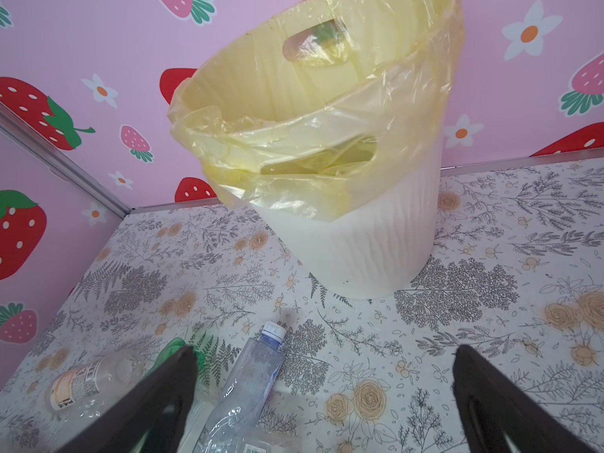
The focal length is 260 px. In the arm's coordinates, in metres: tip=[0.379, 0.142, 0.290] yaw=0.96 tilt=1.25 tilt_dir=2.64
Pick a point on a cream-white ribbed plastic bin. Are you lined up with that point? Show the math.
Cream-white ribbed plastic bin: pixel (364, 252)
Going straight down, the gripper lands at: (401, 441)
Gap right in the image ≈ 0.004 m
Gap up in the image ≈ 0.139 m
Image right, in the arm's axes = (cos(yaw), sin(yaw)) = (cos(0.96), sin(0.96)) = (0.574, 0.819)
Image up, in the arm's axes = (-sin(yaw), cos(yaw)) = (-0.819, 0.574)
Move = gap right × image right + gap up × image up = 0.004 × (0.574, 0.819) + 0.139 × (-0.819, 0.574) = (-0.112, 0.083) m
New position = tip + move = (0.379, 0.142) + (-0.112, 0.083) = (0.267, 0.225) m
Length of the move = √((-0.112)² + 0.083²) = 0.139 m
Lined up (within 0.02 m)? 0.139 ≥ 0.02, so no
